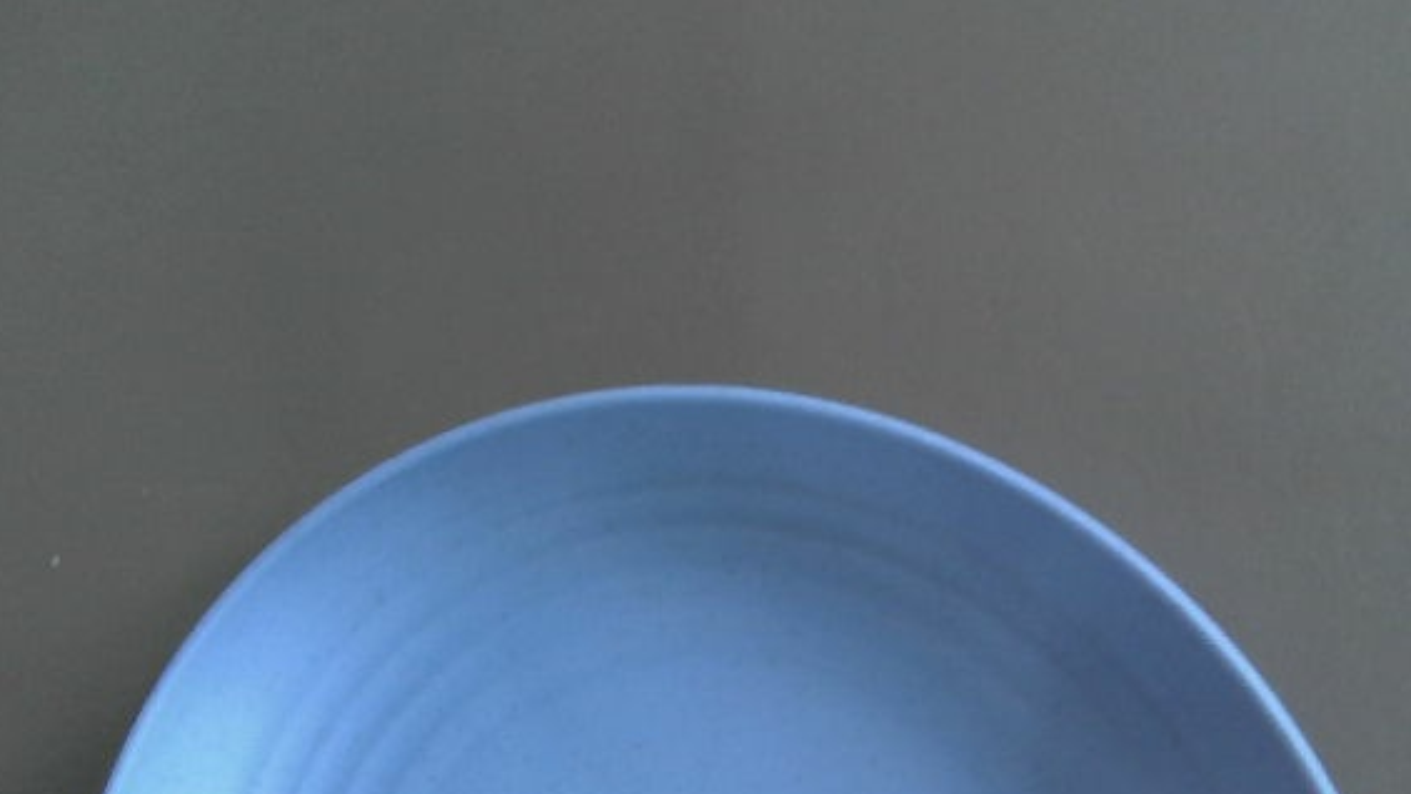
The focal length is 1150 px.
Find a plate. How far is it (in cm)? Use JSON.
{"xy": [623, 662], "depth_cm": 22.1}
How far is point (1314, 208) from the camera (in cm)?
20.5
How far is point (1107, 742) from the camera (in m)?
0.200
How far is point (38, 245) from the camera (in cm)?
25.5
